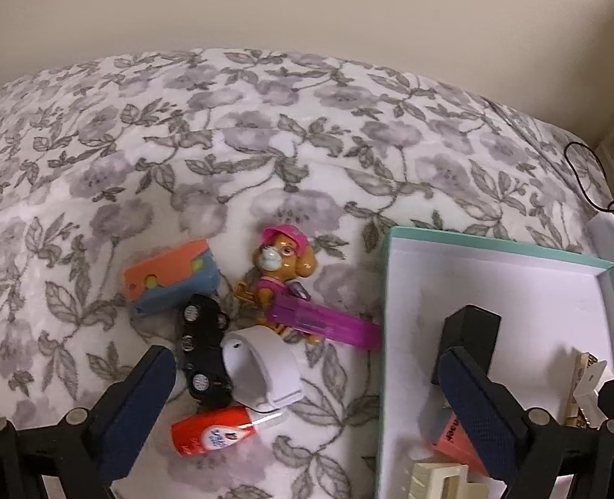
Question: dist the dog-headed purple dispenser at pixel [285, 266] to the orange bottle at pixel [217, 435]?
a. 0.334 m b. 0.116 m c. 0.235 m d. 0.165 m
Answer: b.

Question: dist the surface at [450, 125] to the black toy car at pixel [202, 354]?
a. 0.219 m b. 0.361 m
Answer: b.

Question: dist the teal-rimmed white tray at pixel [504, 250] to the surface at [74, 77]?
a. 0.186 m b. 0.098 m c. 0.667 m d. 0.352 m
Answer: c.

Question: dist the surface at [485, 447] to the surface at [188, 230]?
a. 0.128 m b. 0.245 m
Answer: b.

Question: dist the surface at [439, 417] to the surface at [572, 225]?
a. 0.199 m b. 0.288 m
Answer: b.

